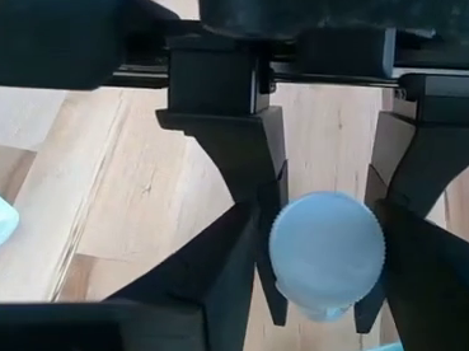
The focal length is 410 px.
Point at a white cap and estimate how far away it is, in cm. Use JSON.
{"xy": [328, 248], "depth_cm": 9.4}
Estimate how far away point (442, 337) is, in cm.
7.0
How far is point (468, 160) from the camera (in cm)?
11.5
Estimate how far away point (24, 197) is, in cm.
23.9
